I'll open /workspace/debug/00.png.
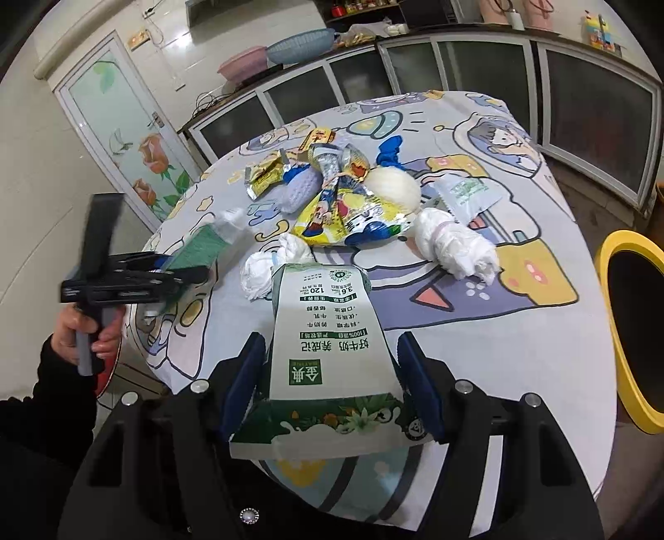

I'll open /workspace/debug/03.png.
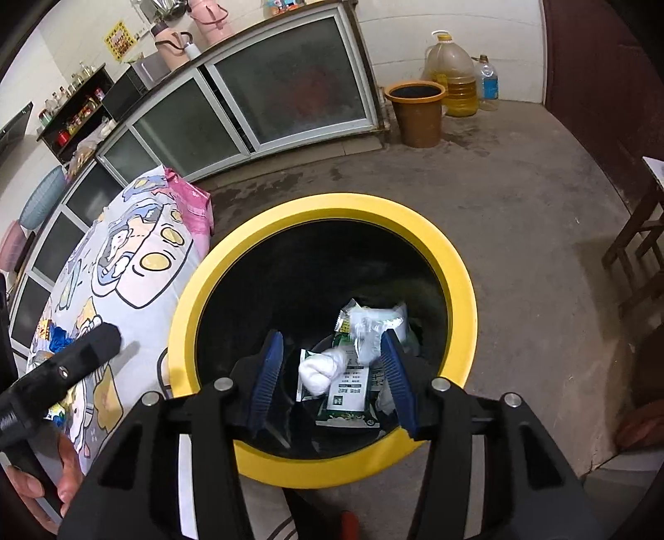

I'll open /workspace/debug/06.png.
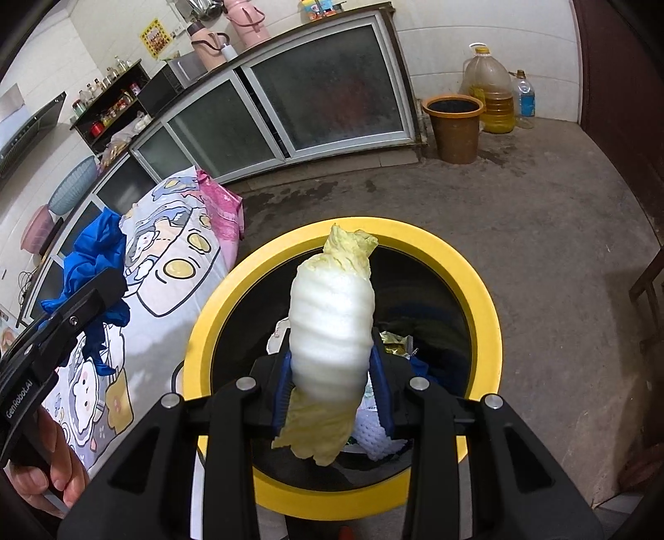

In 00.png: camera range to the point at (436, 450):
11.8 cm
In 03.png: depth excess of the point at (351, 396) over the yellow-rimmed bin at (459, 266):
13.7 cm
